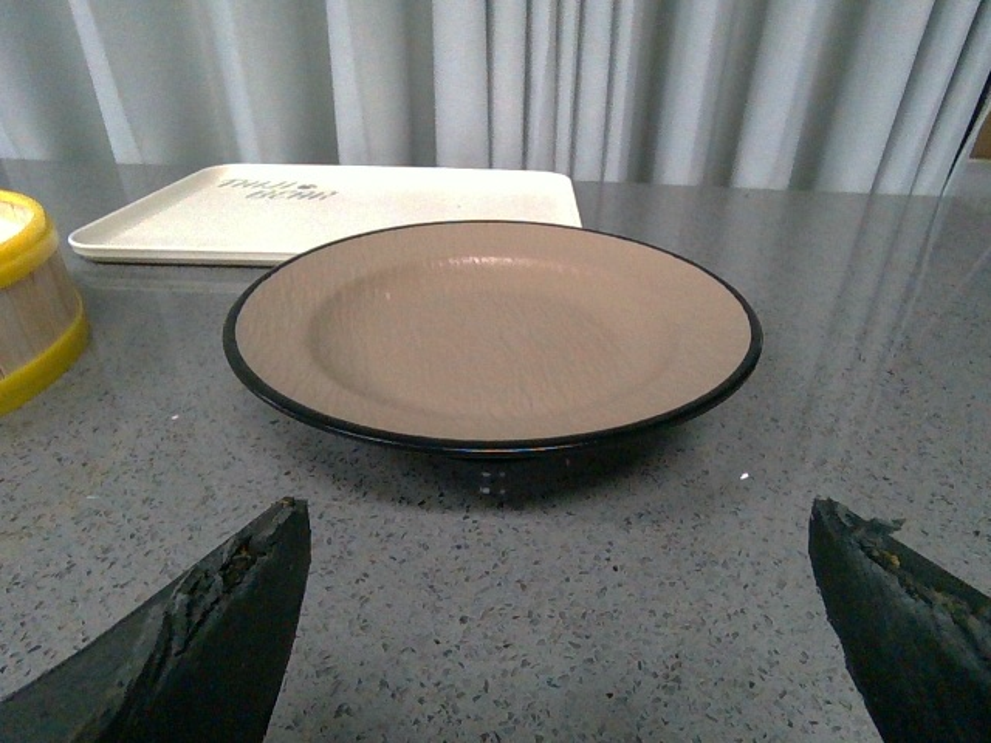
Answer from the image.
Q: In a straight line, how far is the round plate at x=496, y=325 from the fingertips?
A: approximately 0.216 m
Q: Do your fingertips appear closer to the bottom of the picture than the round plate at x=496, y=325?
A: yes
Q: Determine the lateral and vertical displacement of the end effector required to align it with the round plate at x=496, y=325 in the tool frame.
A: left 0.008 m and down 0.063 m
